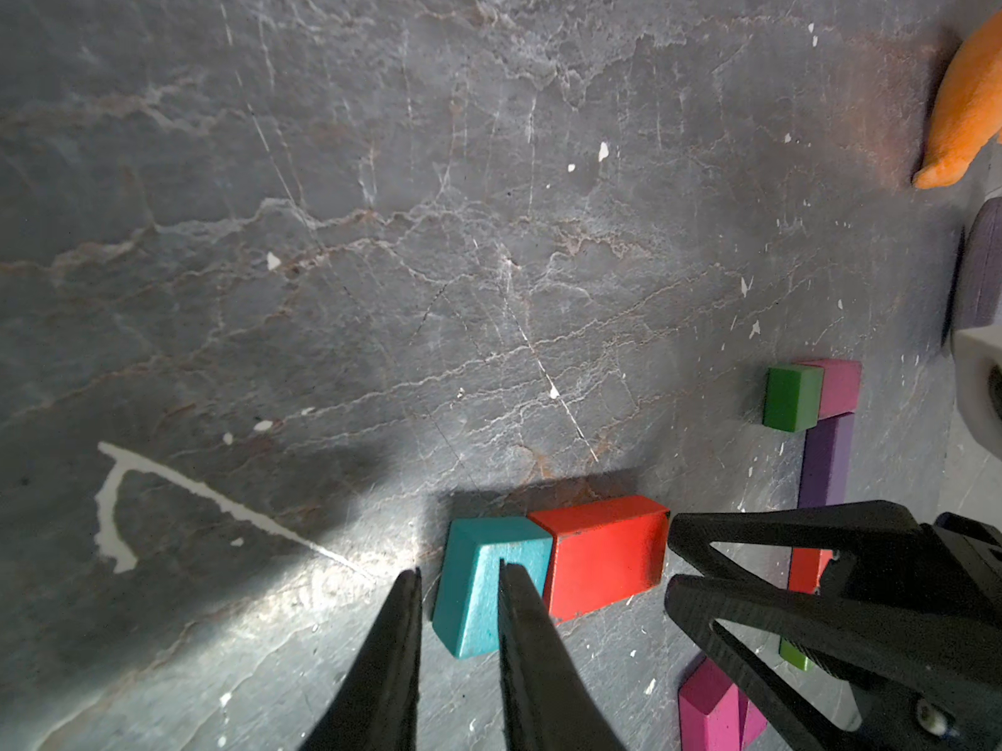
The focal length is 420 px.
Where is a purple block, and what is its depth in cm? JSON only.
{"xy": [829, 438], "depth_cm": 25.2}
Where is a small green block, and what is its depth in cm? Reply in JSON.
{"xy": [796, 383], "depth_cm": 21.4}
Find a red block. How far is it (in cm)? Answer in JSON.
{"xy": [611, 535], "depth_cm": 14.2}
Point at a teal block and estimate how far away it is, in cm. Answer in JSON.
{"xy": [485, 540], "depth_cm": 11.8}
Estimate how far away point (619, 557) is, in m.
0.146
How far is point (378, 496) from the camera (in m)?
0.112
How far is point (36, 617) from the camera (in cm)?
7.8
